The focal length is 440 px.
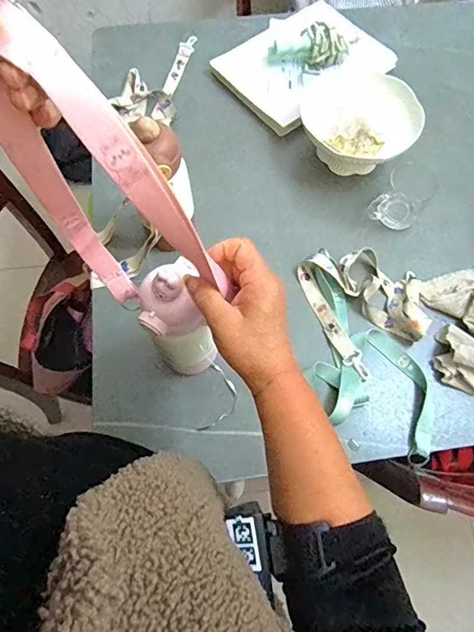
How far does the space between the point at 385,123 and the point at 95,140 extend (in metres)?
0.572

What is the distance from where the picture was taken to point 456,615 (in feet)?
4.163

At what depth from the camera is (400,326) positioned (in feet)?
2.070

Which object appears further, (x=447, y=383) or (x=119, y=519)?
(x=447, y=383)

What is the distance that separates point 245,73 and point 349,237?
15.14 inches

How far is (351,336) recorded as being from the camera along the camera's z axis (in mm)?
634

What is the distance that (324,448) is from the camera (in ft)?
1.105

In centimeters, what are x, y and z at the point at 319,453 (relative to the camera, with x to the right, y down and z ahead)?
(6.3, 10.3, 33.3)

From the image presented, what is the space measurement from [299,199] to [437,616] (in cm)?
129.3

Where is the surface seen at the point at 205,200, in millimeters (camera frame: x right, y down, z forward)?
(-53, -195, 726)

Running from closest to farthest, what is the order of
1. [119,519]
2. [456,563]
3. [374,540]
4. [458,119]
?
[119,519] < [374,540] < [458,119] < [456,563]

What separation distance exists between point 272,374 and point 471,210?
22.25 inches

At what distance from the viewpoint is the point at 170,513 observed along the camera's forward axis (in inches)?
9.29

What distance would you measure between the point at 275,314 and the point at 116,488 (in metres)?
0.184

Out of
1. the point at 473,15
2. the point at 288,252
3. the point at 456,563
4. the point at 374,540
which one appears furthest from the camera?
the point at 456,563

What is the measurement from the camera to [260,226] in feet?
2.343

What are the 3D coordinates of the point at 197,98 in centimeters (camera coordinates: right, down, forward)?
(-7.4, -41.3, 81.3)

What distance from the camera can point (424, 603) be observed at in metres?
1.329

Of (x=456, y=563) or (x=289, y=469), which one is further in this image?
(x=456, y=563)

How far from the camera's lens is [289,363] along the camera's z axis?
14.20 inches

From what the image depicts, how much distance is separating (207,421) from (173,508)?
362mm

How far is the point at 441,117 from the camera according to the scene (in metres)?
0.781

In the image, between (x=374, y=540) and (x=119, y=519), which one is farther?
(x=374, y=540)
